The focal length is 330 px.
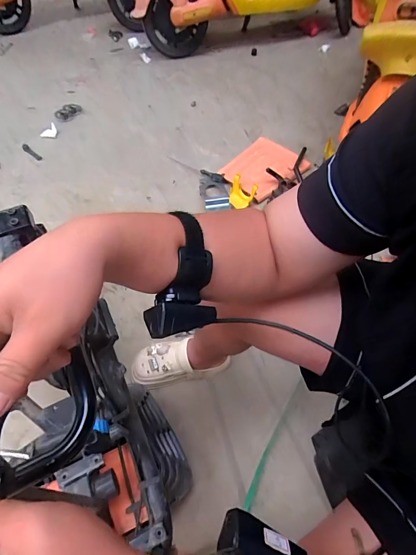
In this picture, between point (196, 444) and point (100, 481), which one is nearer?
point (100, 481)

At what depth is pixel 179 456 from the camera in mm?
687

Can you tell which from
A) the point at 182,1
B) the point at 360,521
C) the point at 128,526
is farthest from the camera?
the point at 182,1

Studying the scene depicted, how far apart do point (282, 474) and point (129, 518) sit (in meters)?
0.367

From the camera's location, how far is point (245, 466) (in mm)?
778

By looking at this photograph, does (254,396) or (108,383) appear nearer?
(108,383)

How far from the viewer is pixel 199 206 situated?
132.4cm

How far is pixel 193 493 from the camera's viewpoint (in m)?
0.754

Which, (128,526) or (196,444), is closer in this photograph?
(128,526)

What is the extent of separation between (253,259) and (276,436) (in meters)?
0.619

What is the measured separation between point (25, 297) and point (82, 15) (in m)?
2.795

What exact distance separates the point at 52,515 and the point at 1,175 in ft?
4.886

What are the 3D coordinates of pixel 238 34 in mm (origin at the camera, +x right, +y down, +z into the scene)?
(205, -1605, 2191)

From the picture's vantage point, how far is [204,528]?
2.409ft

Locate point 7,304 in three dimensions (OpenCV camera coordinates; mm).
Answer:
(-123, 17, 203)

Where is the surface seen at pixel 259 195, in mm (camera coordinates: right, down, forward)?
(197, -318, 1279)

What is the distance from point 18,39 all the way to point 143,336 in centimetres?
211.2

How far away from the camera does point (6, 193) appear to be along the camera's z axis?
128.6cm

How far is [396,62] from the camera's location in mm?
979

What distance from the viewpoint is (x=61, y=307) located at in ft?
0.714

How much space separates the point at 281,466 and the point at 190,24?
2.314 metres

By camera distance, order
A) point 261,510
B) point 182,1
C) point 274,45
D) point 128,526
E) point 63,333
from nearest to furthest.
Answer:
point 63,333, point 128,526, point 261,510, point 182,1, point 274,45

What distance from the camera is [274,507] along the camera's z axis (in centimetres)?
71.4
